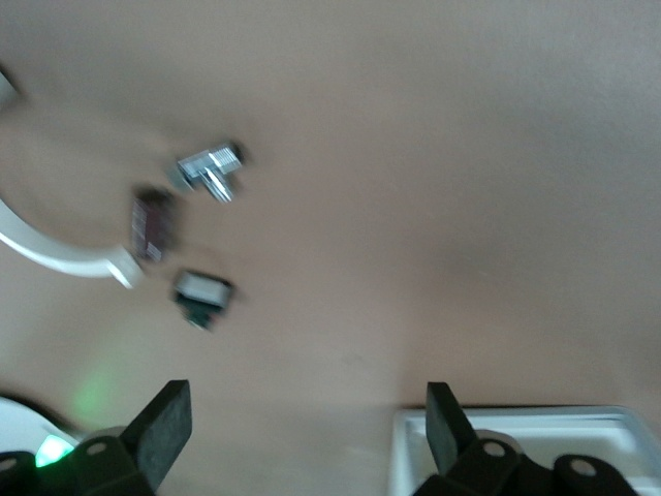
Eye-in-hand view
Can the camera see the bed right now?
No.
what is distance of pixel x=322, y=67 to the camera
27.9 centimetres.
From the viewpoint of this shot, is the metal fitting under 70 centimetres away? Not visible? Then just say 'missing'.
Yes.
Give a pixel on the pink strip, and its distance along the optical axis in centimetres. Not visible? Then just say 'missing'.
missing
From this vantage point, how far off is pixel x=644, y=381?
46.4 centimetres.
